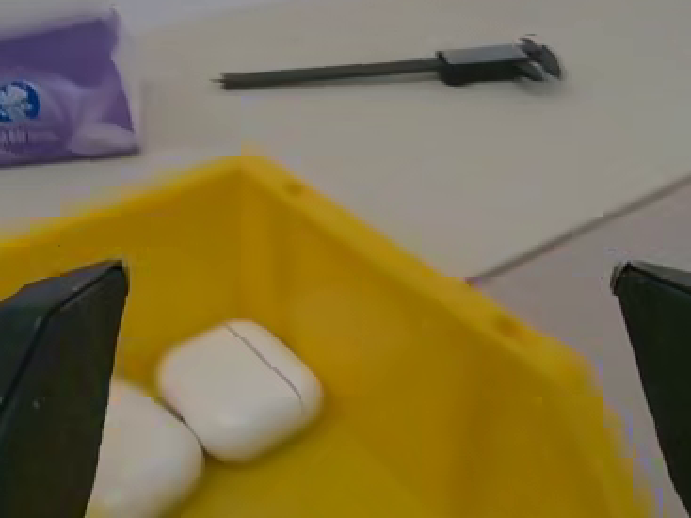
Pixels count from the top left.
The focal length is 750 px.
[request] Check whether the distance from the camera to the white case at column 241, row 387 is below 4 inches.
[reply] No.
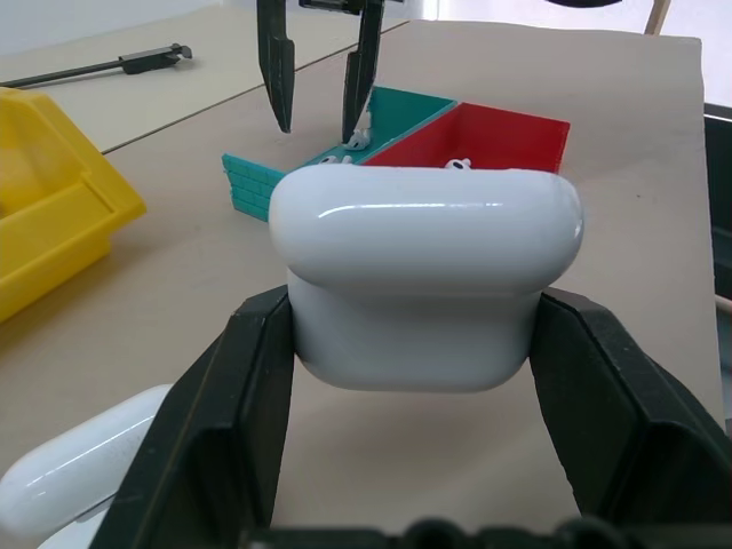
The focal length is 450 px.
[request] Check whether the distance from the camera to the white case at column 426, row 276 is below 6 inches.
[reply] Yes.
